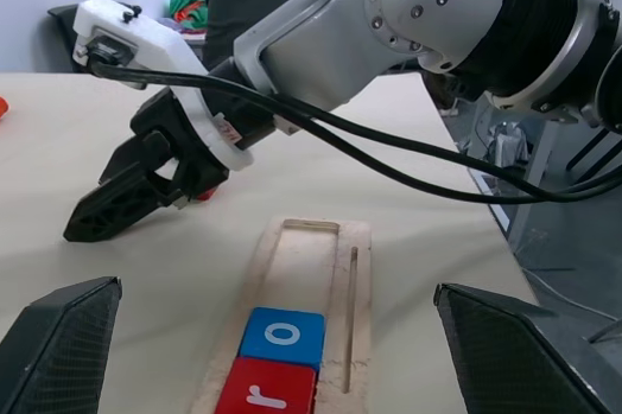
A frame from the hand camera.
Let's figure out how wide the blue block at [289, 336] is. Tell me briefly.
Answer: Close to 0.03 m.
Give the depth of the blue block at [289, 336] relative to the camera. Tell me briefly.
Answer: Somewhere near 0.19 m.
